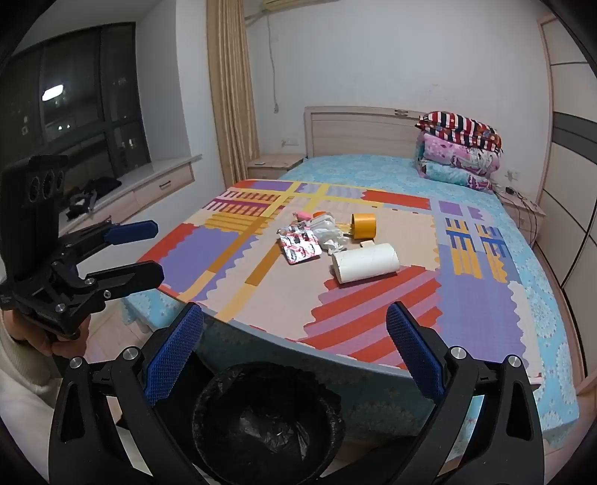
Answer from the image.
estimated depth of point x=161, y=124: 1.591 m
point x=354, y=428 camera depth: 0.356 m
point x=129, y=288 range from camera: 0.108 m
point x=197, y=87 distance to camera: 1.445 m
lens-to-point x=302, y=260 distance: 0.397 m
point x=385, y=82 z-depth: 1.502 m
